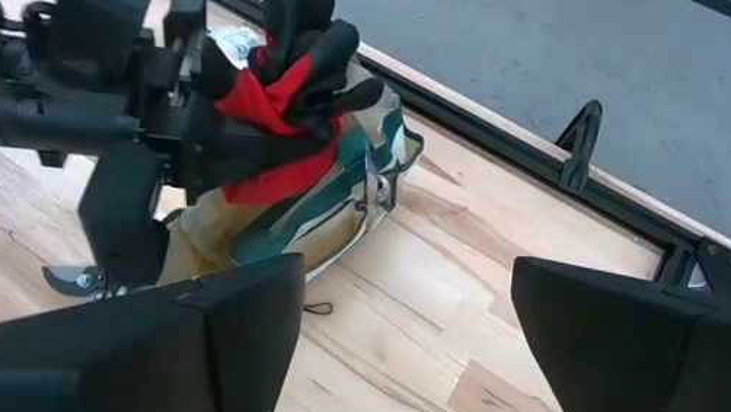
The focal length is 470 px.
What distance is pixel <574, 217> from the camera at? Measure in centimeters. 44.9 centimeters
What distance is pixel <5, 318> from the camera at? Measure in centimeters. 41.7 centimeters
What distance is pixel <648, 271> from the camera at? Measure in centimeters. 43.2 centimeters
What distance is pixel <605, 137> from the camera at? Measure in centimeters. 142.7 centimeters
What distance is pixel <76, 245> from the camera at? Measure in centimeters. 44.1 centimeters
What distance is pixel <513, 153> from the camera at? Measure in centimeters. 46.2 centimeters
